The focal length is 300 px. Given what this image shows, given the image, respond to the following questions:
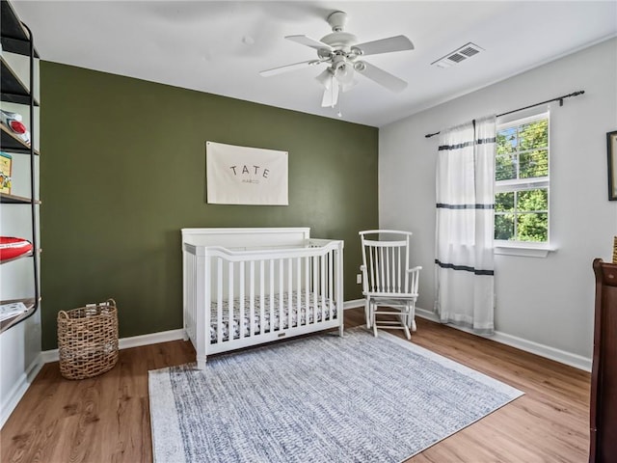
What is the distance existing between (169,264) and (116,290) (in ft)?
1.57

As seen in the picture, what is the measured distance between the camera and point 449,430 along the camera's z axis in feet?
5.35

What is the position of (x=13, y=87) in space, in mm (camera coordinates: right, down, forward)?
(-1499, -733, 1546)

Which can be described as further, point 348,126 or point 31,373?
point 348,126

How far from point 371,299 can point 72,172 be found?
9.61ft

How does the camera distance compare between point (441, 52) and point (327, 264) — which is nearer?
point (441, 52)

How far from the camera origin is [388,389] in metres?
2.03

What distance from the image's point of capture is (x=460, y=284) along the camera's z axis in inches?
123

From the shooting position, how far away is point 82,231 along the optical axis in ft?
8.41

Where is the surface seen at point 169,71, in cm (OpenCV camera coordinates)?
(-121, -139, 264)

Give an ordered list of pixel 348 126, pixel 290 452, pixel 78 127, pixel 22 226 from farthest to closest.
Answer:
pixel 348 126 → pixel 78 127 → pixel 22 226 → pixel 290 452

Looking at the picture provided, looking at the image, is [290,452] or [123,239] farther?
[123,239]

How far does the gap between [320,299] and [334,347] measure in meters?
0.52

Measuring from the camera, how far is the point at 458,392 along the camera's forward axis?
78.8 inches

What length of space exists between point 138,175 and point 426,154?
3.07 m

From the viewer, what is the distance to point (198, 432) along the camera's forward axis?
161cm

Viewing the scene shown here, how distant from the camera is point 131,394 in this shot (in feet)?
6.54

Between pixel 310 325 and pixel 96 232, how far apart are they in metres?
2.04

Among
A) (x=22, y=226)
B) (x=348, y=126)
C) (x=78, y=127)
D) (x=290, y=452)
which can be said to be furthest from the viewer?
(x=348, y=126)

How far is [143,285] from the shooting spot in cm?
280

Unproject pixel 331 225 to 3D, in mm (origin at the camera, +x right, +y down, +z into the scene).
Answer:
(292, -81, 3914)

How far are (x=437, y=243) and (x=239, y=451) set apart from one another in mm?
2725

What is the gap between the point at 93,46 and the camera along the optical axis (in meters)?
2.26
